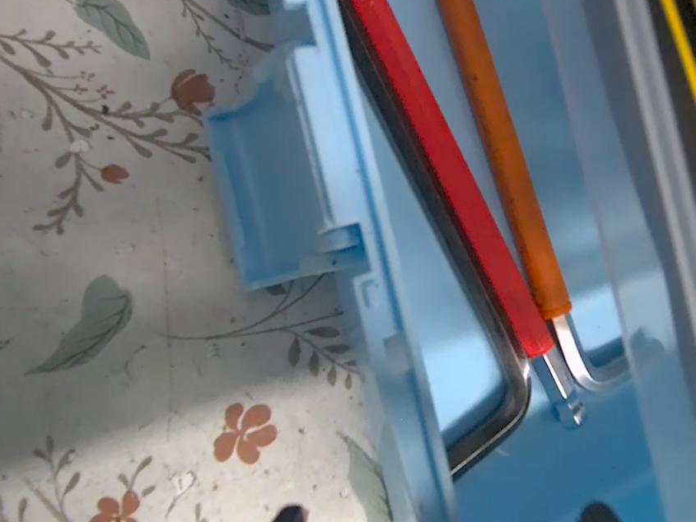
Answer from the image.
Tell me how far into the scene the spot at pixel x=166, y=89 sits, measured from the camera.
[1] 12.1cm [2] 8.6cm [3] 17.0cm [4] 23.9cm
3

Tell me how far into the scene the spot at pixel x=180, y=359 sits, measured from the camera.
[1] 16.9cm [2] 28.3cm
1

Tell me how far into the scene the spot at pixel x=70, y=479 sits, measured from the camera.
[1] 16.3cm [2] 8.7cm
1

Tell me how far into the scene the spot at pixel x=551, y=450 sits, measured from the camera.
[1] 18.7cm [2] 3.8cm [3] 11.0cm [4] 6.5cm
1

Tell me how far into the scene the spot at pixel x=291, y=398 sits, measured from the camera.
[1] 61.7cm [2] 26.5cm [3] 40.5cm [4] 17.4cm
4

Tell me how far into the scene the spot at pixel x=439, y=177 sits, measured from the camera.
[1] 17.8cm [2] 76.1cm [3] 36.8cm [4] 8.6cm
1

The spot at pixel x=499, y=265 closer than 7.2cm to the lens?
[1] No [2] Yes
1

